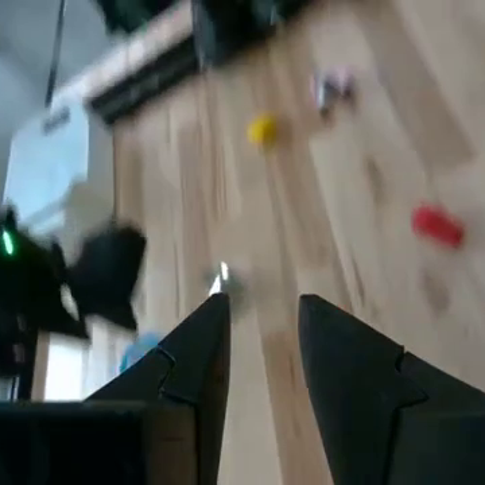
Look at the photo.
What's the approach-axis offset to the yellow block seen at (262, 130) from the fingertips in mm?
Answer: 396
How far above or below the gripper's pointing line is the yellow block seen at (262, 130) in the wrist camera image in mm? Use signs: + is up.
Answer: 12
